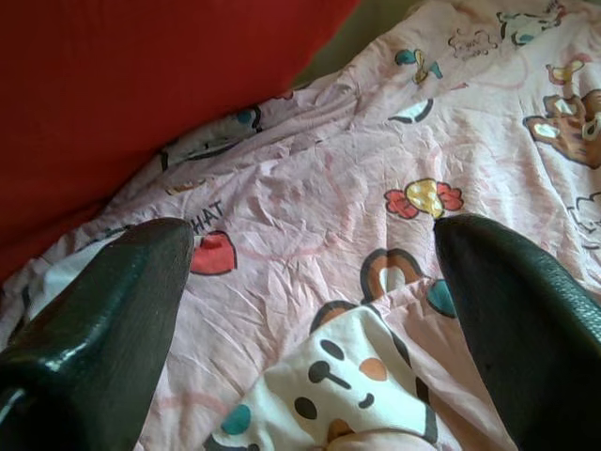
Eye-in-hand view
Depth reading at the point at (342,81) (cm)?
69.7 cm.
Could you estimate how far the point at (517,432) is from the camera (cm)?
7.1 cm.
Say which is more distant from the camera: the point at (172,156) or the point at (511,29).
The point at (511,29).
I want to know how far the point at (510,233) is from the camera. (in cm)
7.9 cm.
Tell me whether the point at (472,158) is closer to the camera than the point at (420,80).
Yep.
